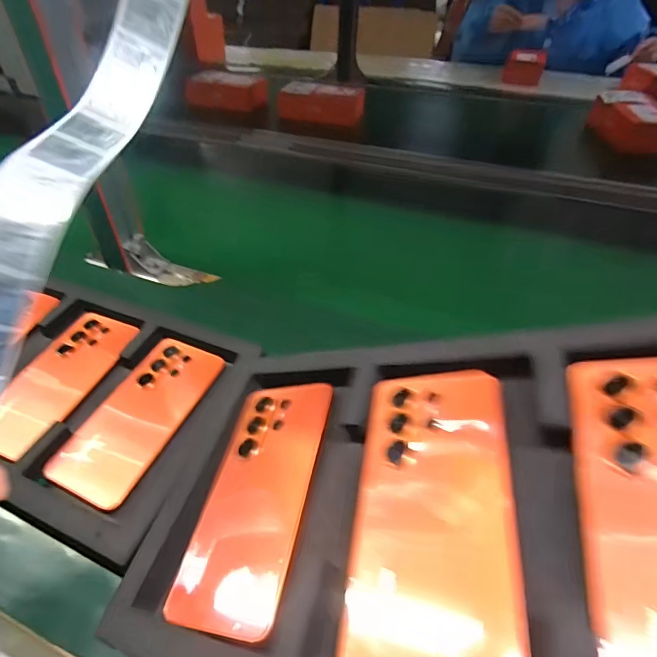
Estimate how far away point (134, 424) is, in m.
0.393
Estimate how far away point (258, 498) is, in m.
0.288
